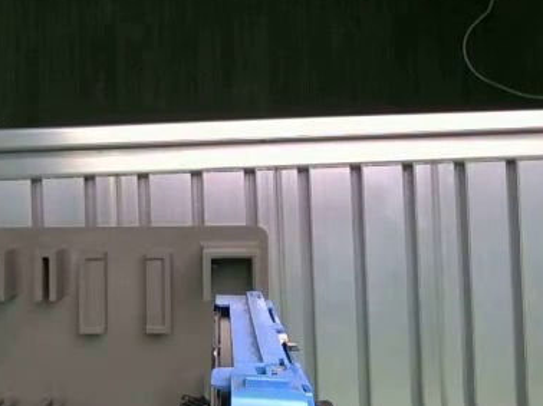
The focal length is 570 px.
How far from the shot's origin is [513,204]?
1.473 feet

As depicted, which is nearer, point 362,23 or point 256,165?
point 256,165

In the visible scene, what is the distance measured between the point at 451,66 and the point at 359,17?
23.3 cm

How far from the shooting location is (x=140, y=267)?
0.406 metres

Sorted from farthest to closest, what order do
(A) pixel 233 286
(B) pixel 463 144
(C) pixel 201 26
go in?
(C) pixel 201 26 > (B) pixel 463 144 > (A) pixel 233 286

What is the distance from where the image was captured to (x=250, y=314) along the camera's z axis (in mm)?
216

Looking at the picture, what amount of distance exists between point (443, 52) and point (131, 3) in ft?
2.296

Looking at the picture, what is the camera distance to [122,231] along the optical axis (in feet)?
1.333

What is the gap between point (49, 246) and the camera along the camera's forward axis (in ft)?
1.308

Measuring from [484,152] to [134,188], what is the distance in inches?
10.47

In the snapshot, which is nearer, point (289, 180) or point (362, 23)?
point (289, 180)

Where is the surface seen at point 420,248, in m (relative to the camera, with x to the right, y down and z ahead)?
(0.111, 0.034, 0.441)

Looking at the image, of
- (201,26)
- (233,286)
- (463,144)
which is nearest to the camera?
(233,286)

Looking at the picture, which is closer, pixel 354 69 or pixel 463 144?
pixel 463 144

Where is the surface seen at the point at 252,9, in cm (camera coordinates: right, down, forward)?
(-4.3, -42.7, 123.7)

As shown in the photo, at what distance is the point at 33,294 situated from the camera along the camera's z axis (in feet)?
1.309

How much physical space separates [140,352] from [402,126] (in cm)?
25.6

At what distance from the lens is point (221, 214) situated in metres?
0.424

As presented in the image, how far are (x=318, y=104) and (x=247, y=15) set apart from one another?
9.84 inches

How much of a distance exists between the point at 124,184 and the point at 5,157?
0.091 metres

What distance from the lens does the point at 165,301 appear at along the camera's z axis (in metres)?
0.402

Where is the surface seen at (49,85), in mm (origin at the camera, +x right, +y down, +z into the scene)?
(-482, -256, 1190)

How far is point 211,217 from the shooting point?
42.3 cm
